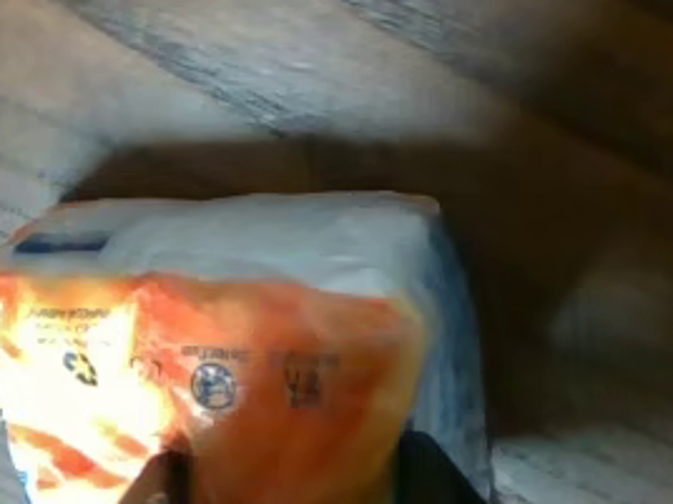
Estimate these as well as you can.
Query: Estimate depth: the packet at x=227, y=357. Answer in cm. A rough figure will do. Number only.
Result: 8
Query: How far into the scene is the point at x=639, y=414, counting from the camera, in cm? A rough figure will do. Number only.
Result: 10
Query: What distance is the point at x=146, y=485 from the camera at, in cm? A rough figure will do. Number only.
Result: 8
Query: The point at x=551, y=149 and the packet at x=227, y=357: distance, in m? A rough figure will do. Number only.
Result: 0.04
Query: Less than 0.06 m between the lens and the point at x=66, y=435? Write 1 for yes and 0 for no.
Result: 0
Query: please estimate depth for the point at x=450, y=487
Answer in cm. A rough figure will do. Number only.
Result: 8
